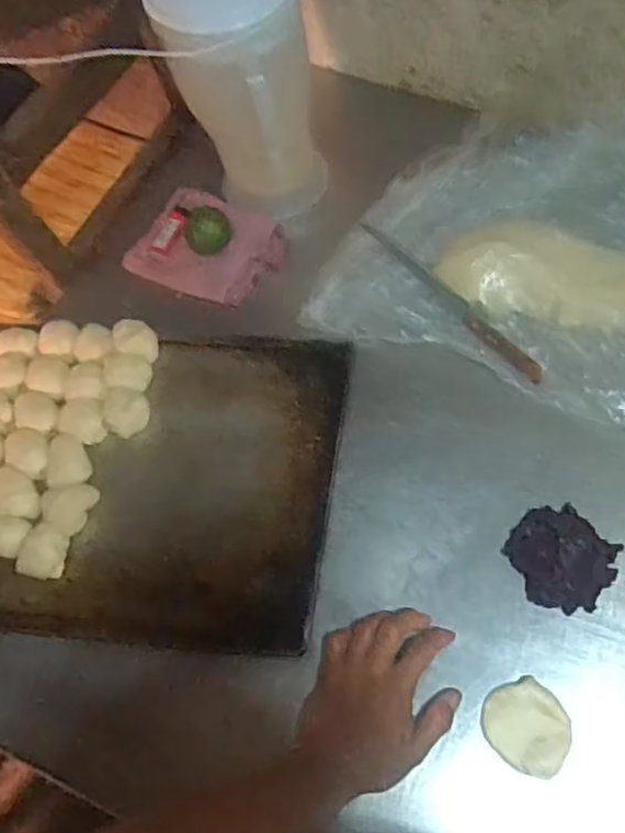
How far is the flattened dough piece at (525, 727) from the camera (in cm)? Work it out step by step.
Edge pixels: (491, 690), (563, 766)
Actual size ≈ 8.8 cm
Size in the image = √((563 − 491)² + (766 − 690)²) = 105 px
Focal length ≈ 690 px
Depth = focal length × actual size / size in the image = 690 × 8.8 / 105 = 57.8 cm
